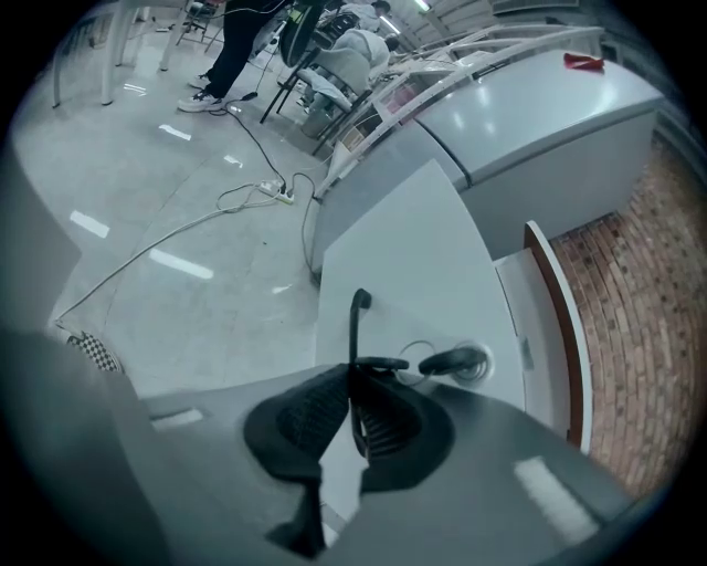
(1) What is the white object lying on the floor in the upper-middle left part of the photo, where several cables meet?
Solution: It is a power strip.
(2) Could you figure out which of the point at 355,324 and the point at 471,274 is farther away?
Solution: point at 355,324
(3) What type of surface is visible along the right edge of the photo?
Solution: A brick-patterned surface.
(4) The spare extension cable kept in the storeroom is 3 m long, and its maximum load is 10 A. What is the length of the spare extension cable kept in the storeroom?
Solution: 3 m.
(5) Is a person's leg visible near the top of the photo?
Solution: Yes, a leg in dark trousers is visible near the top.
